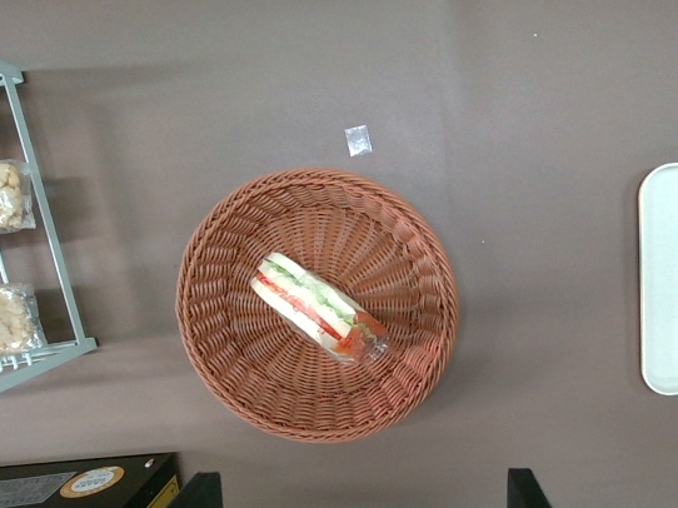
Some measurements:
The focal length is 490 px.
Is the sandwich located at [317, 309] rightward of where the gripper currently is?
No.

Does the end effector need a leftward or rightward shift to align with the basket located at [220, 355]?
left

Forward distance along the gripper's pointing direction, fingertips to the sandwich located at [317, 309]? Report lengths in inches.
11.7

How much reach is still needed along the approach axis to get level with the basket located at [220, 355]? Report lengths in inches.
14.7

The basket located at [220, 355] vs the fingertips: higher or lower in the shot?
Higher.

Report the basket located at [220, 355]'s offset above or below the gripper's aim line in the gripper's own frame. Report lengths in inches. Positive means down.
2.9

